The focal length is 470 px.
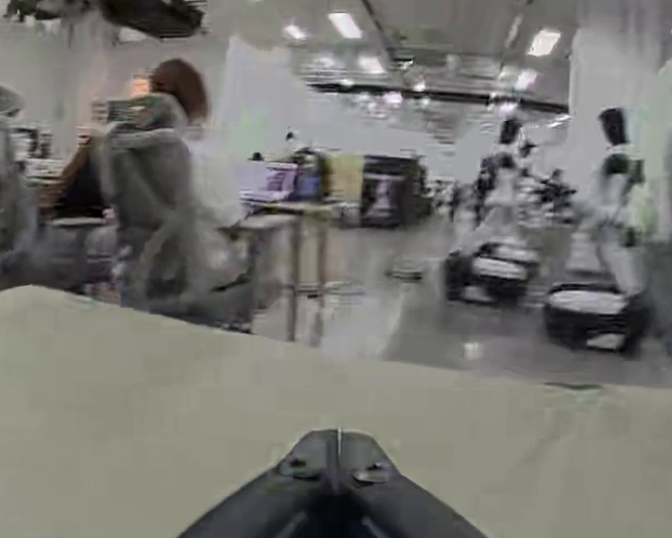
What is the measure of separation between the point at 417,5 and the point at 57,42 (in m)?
6.14

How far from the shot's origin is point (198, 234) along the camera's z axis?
1.36 metres

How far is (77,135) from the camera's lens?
6835 millimetres

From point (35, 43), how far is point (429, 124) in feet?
21.66

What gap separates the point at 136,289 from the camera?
4.575 feet

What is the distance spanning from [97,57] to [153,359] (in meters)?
7.63

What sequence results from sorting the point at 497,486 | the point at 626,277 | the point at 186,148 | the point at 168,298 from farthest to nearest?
the point at 626,277
the point at 168,298
the point at 186,148
the point at 497,486

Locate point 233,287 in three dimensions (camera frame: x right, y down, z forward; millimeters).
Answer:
(-340, 64, 1560)

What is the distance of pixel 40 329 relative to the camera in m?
0.97

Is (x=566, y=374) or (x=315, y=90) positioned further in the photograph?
(x=315, y=90)

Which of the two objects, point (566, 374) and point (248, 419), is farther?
point (566, 374)

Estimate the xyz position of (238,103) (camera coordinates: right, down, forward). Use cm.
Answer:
(-153.7, -257.7, 702.3)

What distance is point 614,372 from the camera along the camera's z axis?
7.835 feet

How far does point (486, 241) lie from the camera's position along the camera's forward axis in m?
3.76

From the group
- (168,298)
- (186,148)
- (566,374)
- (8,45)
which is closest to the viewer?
(186,148)

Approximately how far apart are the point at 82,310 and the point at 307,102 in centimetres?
712.1

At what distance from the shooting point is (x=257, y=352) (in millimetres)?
1049

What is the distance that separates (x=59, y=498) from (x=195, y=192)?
3.143 feet

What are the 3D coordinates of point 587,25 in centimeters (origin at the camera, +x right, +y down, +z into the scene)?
(320.6, -304.1, 493.5)

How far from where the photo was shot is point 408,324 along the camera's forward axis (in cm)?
309.7

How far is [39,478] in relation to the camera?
496 millimetres

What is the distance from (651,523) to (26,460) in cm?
83.9

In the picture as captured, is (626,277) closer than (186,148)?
No
